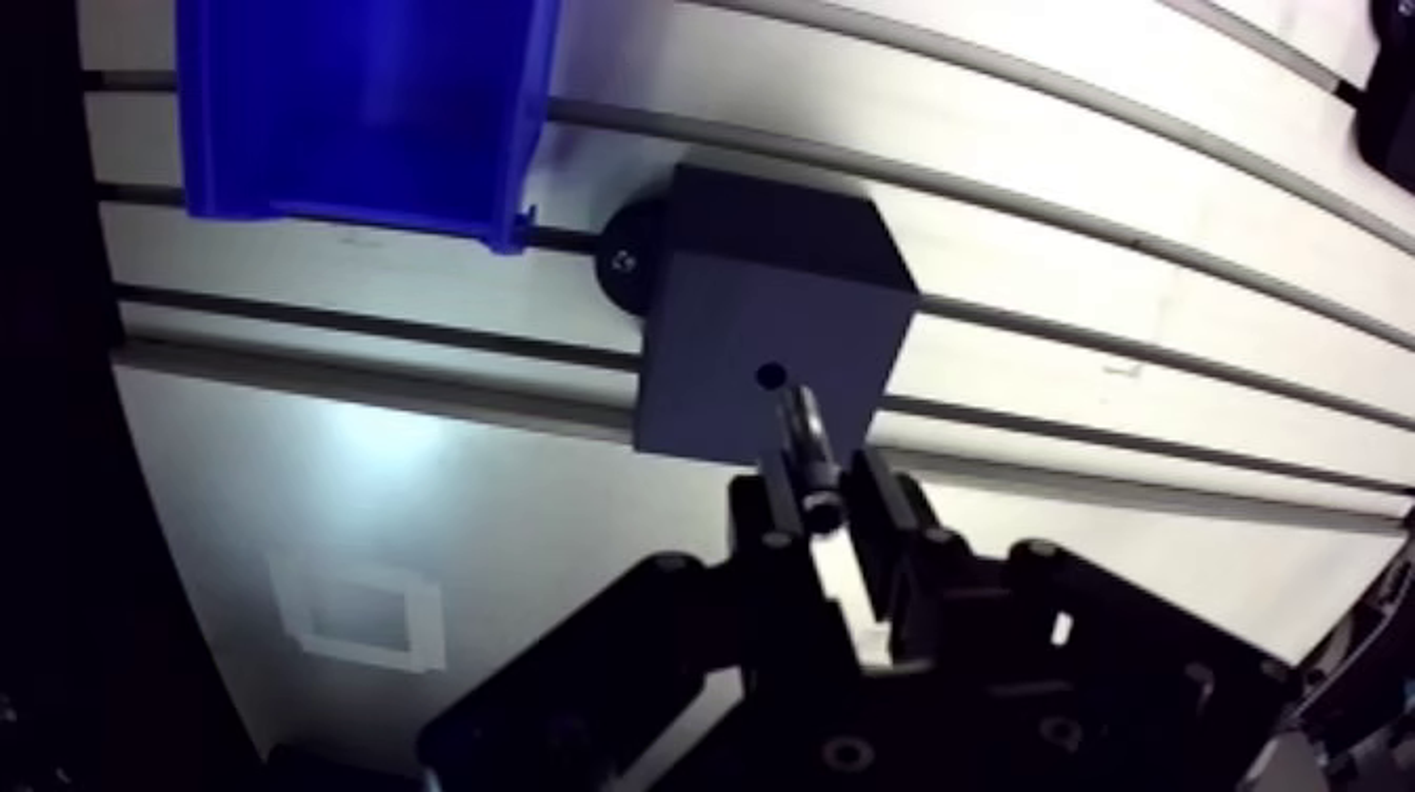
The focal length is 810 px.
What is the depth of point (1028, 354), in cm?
32.3
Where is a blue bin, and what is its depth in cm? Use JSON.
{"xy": [365, 100], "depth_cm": 25.7}
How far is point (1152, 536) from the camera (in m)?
0.377
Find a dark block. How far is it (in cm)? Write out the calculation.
Position in the image: (788, 293)
Opposite edges: (653, 305), (897, 351)
Size in the image = √((897 - 653)² + (351 - 305)²) = 248 px
Actual size ≈ 7.5 cm
Distance from the camera = focal length × actual size / size in the image = 810 × 7.5 / 248 = 24.5 cm
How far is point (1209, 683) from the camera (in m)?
0.093
